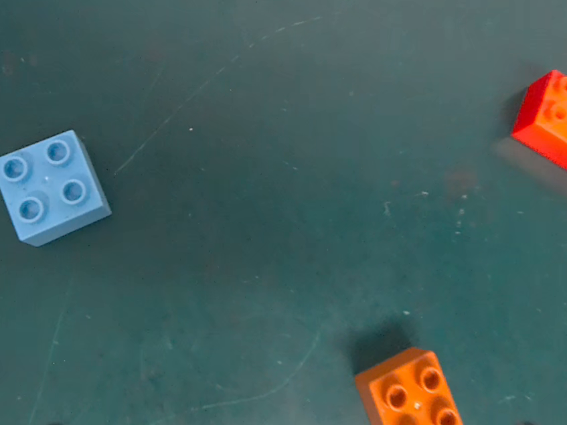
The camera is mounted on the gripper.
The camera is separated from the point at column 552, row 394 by 210 millimeters.
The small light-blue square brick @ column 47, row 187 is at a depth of 179 millimeters.
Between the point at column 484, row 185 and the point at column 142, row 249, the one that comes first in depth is the point at column 142, row 249.
